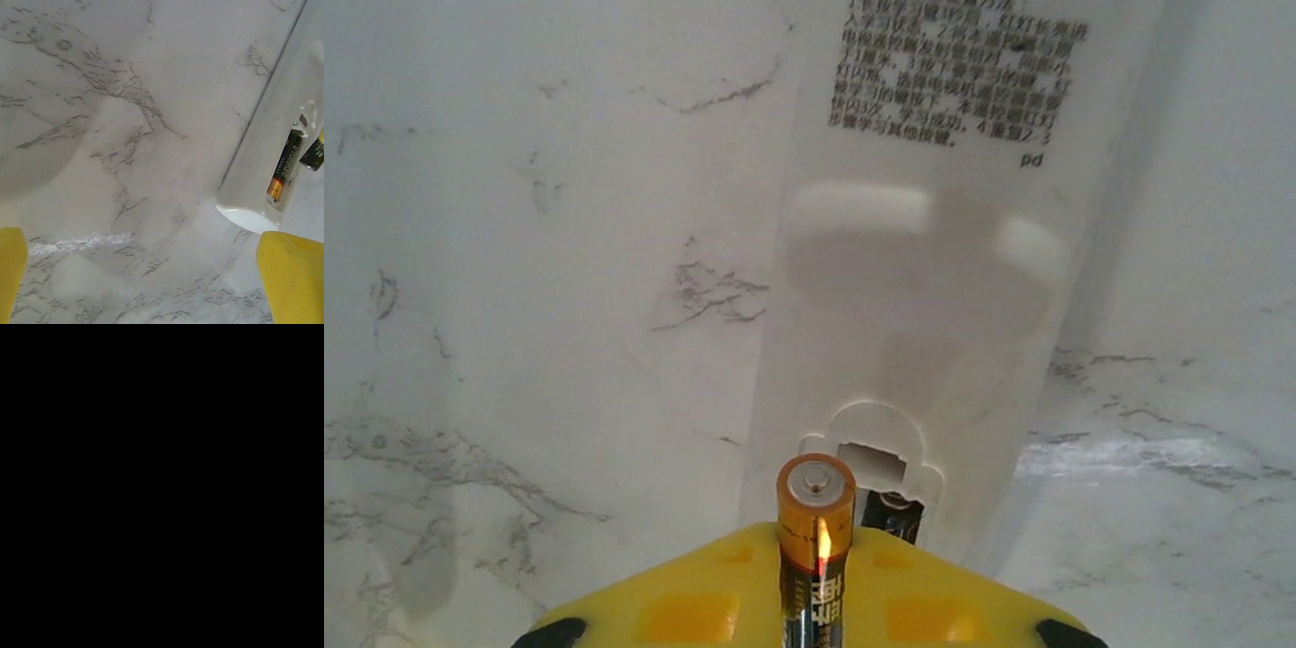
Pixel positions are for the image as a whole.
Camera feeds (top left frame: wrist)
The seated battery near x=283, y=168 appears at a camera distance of 6.1 inches.
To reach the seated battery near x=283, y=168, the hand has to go right.
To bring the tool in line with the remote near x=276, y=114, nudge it right.
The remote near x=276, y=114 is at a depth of 6.0 inches.
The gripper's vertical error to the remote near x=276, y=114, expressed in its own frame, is 0.8 inches up.
